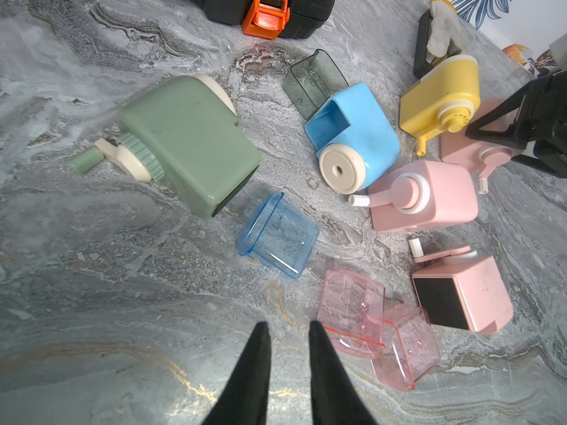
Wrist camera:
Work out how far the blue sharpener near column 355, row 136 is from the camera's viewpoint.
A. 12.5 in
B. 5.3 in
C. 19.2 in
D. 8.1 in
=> D
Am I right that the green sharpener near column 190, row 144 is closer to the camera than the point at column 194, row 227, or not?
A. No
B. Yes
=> B
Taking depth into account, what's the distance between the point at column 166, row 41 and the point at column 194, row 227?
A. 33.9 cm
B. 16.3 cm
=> B
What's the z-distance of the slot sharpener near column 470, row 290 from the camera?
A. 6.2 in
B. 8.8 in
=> B
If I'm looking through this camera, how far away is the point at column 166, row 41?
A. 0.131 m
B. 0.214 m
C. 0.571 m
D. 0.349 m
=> B
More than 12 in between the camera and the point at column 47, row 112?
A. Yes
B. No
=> B
